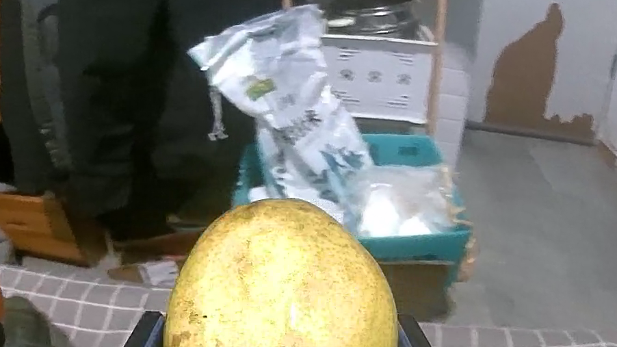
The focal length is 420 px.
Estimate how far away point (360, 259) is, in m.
0.11
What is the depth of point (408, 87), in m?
0.75
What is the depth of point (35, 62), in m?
0.59
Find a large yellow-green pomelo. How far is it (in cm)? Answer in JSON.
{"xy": [282, 345], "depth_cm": 8.8}
